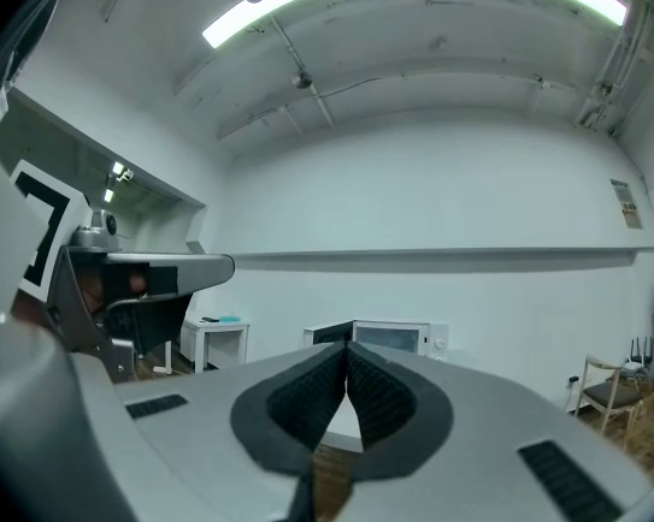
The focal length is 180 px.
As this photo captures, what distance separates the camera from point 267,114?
164.3cm

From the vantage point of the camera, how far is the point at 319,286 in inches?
58.56

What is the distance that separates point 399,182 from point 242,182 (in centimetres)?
188.0

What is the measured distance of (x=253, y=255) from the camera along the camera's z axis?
183.9 centimetres

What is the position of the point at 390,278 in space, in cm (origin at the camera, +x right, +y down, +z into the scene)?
(46.1, 12.9, 126.1)

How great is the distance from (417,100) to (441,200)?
3.750 ft

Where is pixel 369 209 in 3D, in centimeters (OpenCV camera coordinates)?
(31.4, -38.8, 131.2)

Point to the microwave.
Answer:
[386,339]

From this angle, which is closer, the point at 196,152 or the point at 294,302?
the point at 294,302

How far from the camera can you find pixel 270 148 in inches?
81.61

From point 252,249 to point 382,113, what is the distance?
1.915 meters

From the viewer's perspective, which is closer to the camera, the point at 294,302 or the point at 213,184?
the point at 294,302

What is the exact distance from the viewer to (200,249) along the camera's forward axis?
2021 mm

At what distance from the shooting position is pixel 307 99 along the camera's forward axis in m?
1.399

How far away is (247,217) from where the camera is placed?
188.5 cm

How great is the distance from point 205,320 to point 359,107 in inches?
98.12

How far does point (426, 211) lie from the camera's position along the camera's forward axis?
112.2 cm

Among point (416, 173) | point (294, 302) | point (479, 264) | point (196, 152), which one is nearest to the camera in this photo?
point (479, 264)
